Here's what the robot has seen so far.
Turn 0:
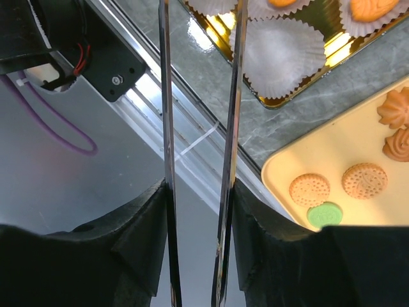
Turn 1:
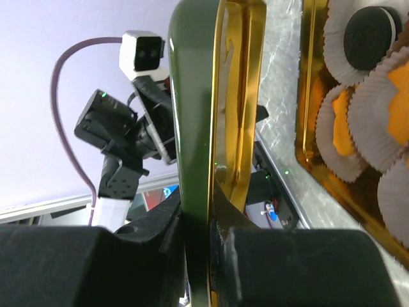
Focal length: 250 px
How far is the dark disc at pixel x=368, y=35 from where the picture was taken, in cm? 19.2 cm
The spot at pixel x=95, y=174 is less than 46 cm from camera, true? no
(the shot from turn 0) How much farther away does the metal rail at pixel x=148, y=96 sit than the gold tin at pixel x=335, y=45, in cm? 8.0 cm
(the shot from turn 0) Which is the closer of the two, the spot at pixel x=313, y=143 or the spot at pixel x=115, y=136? the spot at pixel x=313, y=143
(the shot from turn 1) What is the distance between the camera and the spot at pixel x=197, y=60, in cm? 6.9 cm
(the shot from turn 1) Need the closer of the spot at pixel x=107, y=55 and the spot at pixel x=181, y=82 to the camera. the spot at pixel x=181, y=82
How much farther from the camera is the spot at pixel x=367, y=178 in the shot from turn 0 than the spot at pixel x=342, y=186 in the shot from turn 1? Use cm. 5.5 cm
